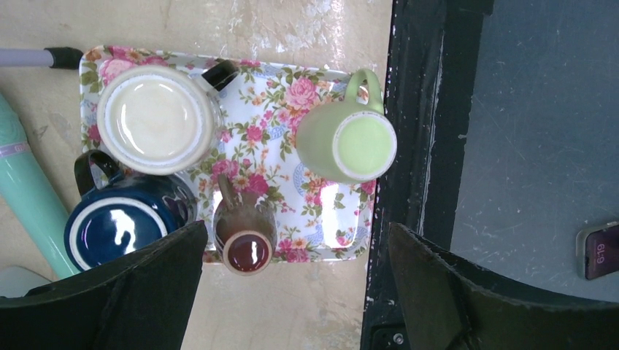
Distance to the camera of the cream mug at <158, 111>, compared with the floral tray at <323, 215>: closer.
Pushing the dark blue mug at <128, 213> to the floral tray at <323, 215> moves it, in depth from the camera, farther
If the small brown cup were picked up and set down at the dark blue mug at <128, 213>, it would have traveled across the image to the left.
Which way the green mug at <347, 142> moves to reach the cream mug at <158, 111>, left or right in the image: left.
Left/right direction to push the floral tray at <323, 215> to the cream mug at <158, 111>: left.
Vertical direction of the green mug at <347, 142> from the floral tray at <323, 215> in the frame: up
